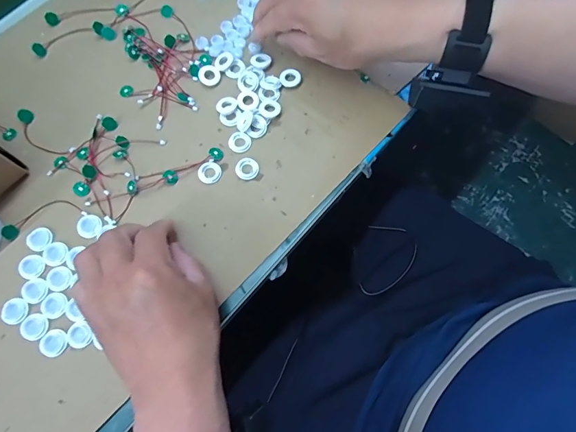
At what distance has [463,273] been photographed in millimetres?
479

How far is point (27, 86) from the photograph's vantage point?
0.424m

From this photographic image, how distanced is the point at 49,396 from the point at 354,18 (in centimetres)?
42.0

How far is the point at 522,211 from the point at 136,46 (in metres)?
1.108

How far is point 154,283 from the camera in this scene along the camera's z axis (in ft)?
0.915

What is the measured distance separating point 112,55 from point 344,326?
423 mm

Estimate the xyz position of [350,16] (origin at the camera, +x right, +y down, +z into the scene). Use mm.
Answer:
(55, -175, 332)

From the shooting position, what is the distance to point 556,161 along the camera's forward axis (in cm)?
114.6

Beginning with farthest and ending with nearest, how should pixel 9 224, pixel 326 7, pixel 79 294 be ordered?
pixel 9 224, pixel 326 7, pixel 79 294

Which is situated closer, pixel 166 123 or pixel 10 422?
pixel 10 422

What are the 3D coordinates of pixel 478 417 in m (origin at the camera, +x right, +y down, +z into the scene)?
(0.160, 0.169, 0.316)

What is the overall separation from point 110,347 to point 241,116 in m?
0.249

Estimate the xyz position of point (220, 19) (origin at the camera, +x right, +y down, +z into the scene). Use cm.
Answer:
(-7.9, -22.9, 44.5)

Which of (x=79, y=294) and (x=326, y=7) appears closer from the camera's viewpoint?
(x=79, y=294)

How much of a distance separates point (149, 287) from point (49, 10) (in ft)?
1.261

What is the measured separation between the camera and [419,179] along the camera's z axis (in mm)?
1129

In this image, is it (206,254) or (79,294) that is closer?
(79,294)

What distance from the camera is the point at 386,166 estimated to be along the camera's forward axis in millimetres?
1129

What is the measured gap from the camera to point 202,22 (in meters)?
0.447

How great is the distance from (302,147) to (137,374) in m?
0.254

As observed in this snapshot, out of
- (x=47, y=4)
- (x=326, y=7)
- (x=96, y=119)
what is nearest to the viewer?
(x=326, y=7)

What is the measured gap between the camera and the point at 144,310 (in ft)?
0.897

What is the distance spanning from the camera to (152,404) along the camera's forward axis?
0.865 ft
